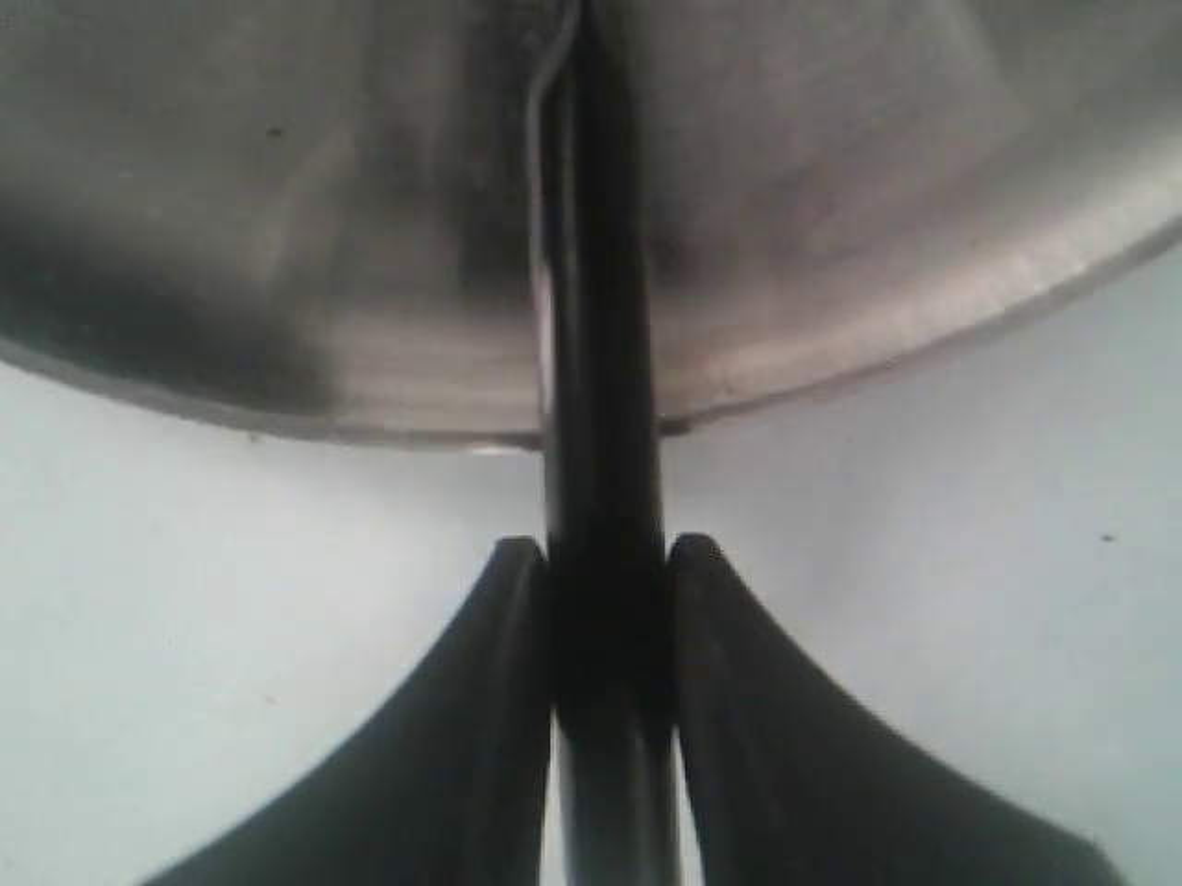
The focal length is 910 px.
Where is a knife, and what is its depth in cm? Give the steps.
Location: (595, 388)
Edges: (544, 446), (658, 441)
Size in the image = sqrt((658 - 544)^2 + (446 - 441)^2) = 114 px
Actual size: about 1.4 cm
Distance = focal length * actual size / size in the image = 910 * 1.4 / 114 = 11.2 cm
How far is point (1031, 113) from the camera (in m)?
0.119
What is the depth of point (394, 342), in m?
0.130
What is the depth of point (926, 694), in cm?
16.6
